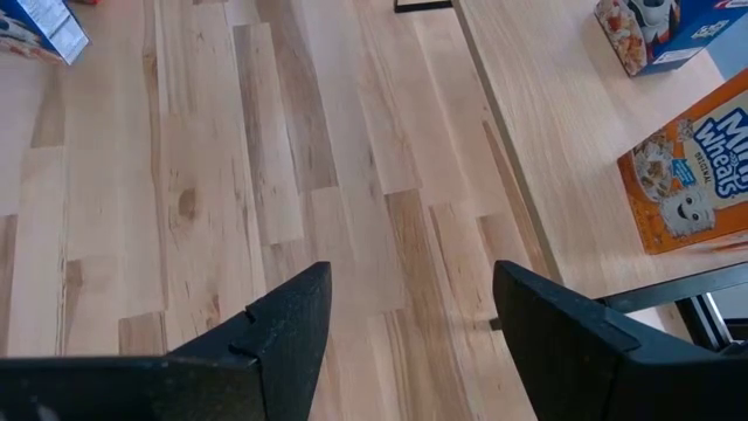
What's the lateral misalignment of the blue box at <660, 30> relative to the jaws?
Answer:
right 0.185 m
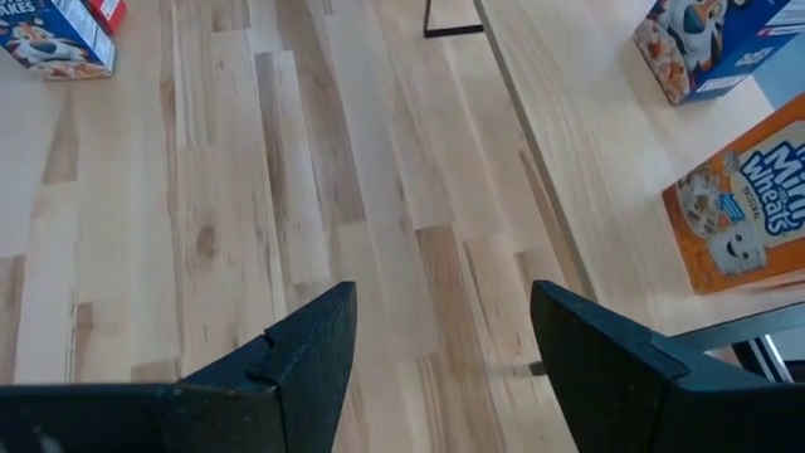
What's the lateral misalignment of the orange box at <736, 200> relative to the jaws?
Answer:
right 0.164 m
